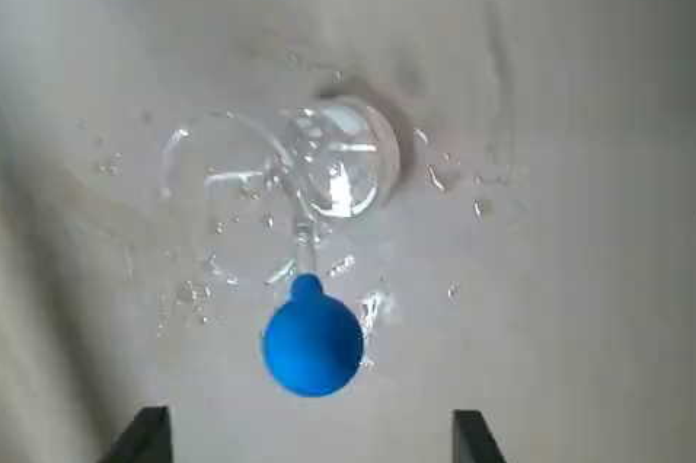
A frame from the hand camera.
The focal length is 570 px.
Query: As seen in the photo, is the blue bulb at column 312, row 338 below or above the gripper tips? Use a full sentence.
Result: In the photo, the blue bulb at column 312, row 338 is above the gripper tips.
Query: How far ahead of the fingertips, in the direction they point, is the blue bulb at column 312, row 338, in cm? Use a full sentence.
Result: The axial distance from the jaws to the blue bulb at column 312, row 338 is 2 centimeters.
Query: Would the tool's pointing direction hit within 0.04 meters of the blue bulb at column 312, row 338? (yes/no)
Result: Yes
